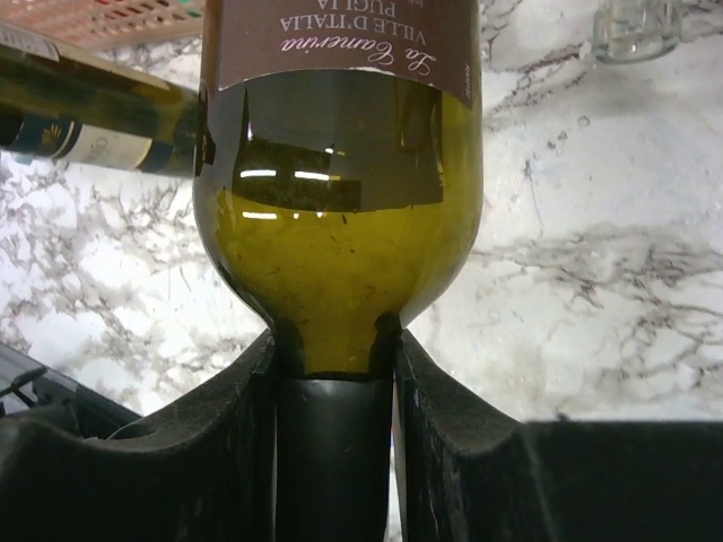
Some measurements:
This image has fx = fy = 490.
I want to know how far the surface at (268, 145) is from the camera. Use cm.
About 9.7cm

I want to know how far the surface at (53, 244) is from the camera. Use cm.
About 57.4cm

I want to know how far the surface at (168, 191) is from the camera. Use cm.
About 44.8cm

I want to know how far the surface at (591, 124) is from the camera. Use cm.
About 25.2cm

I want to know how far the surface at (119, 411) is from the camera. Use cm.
About 49.9cm

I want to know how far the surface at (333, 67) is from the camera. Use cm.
About 9.6cm

